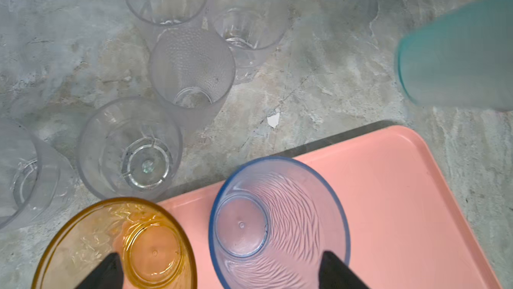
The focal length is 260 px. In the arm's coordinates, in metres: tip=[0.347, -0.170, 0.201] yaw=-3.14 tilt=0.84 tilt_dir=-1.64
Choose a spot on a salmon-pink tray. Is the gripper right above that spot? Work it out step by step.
Salmon-pink tray: at (418, 257)
Where the gripper would land: (214, 246)
Gap right in the picture ≈ 0.237 m
Gap up in the picture ≈ -0.024 m
Picture right, in the arm's axes = (cos(yaw), sin(yaw)) = (cos(-3.14), sin(-3.14)) = (-1.000, -0.002)
Picture up, in the arm's axes = (-sin(yaw), cos(yaw)) = (0.002, -1.000)
Move = gap right × picture right + gap up × picture up = 0.237 × (-1.000, -0.002) + (-0.024) × (0.002, -1.000) = (-0.237, 0.024) m
New position = tip + move = (0.347, -0.170) + (-0.237, 0.024) = (0.110, -0.146) m
Distance to move = √((-0.237)² + 0.024²) = 0.238 m
Lined up (within 0.02 m)? 0.238 ≥ 0.02, so no
